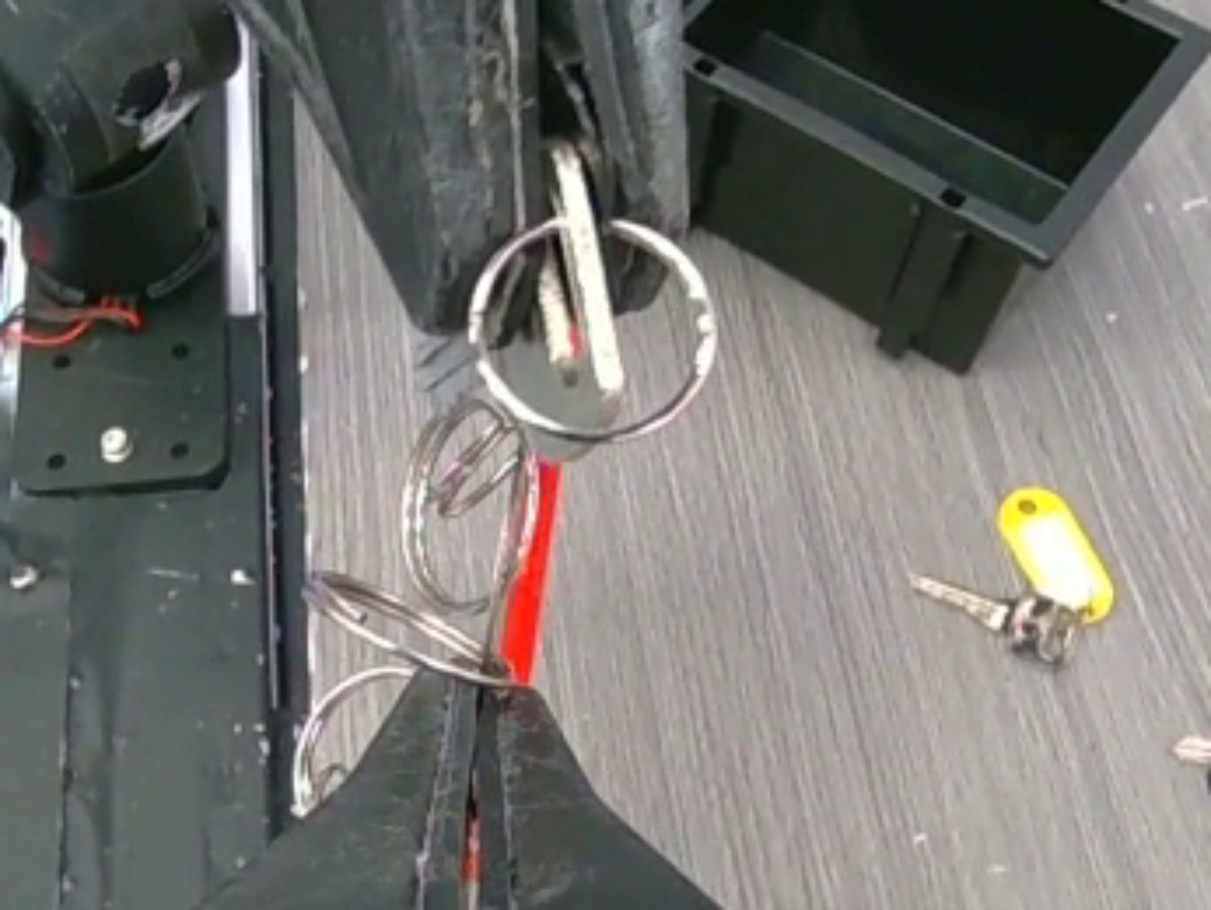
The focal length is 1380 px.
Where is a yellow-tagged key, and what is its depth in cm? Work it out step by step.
Position in the image: (1041, 530)
Edge pixels: (1016, 490), (1096, 622)
Apparent size = √((1096 - 1016)² + (622 - 490)²) = 154 px
Real size ≈ 4.9 cm
Distance from the camera = focal length · real size / apparent size = 1380 · 4.9 / 154 = 43.9 cm
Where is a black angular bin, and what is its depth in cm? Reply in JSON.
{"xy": [918, 92], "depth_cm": 52.0}
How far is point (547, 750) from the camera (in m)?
0.119
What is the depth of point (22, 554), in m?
0.436
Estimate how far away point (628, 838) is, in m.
0.098
